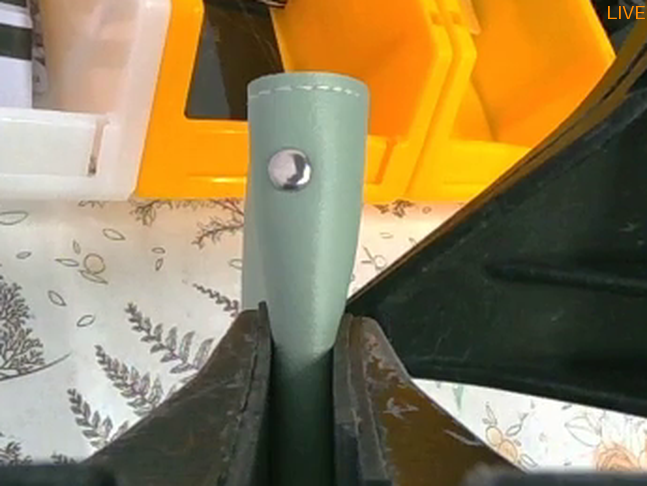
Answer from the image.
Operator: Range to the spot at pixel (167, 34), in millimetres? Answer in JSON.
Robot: {"value_mm": 249}
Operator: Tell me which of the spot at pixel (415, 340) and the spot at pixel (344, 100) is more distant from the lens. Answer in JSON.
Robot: {"value": "spot at pixel (415, 340)"}
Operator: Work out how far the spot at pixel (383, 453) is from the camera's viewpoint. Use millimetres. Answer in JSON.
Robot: {"value_mm": 82}
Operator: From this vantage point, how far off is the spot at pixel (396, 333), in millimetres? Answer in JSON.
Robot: {"value_mm": 163}
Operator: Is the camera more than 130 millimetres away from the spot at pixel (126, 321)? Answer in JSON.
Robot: {"value": true}
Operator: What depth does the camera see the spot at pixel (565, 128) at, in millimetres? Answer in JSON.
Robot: {"value_mm": 162}
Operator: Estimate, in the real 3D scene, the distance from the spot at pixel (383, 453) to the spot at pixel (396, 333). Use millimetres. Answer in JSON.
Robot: {"value_mm": 82}
